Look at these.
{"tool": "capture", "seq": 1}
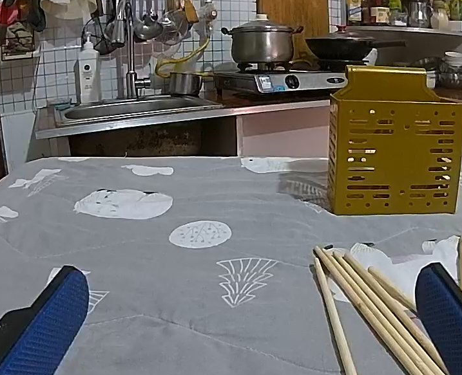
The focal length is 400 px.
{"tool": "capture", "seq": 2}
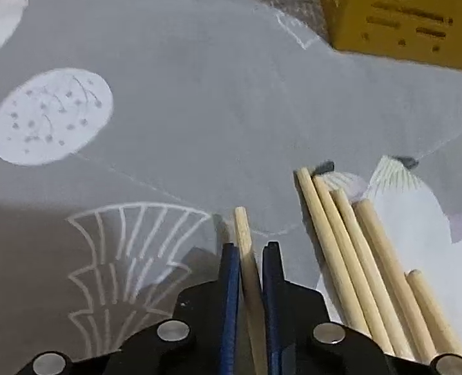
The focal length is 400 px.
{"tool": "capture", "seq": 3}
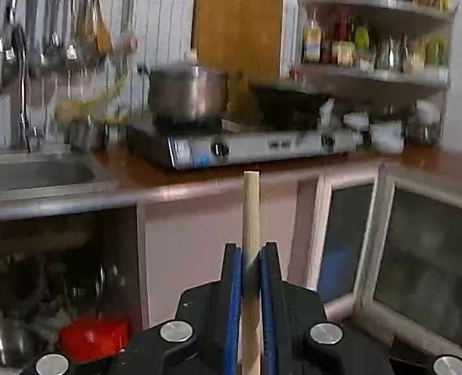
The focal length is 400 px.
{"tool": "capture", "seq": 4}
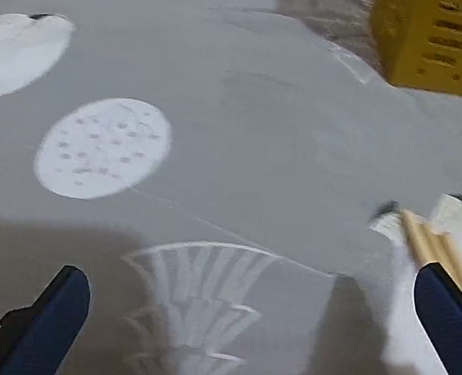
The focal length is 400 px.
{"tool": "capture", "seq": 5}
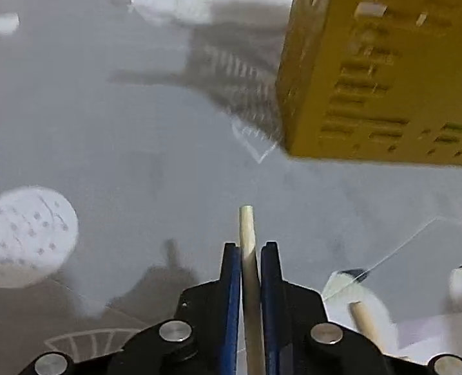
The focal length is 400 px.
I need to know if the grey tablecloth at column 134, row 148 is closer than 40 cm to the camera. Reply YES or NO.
YES
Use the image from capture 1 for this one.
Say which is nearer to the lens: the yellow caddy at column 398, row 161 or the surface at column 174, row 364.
The closer one is the surface at column 174, row 364.
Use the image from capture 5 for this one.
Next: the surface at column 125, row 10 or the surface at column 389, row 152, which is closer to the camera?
The surface at column 389, row 152, I think.
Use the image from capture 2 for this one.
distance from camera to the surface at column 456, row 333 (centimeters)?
About 12.7 cm.
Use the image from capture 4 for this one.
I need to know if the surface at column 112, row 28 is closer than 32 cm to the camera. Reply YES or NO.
YES
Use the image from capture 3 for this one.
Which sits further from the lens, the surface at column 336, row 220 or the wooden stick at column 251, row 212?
The surface at column 336, row 220 sits farther back.
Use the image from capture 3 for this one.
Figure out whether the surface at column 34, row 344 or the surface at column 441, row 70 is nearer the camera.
That would be the surface at column 34, row 344.
